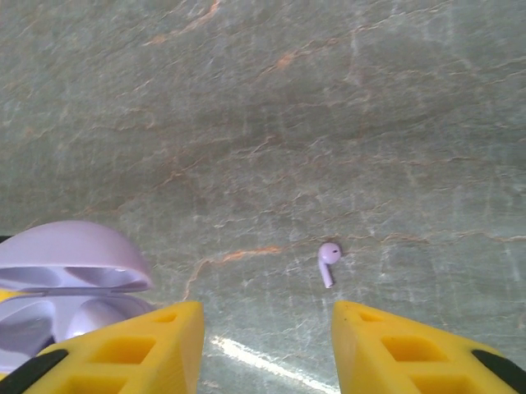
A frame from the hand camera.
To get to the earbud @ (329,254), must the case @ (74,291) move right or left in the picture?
right
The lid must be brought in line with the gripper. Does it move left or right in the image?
right
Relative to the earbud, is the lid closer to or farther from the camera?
closer
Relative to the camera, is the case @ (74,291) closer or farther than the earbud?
closer
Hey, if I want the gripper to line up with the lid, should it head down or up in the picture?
up
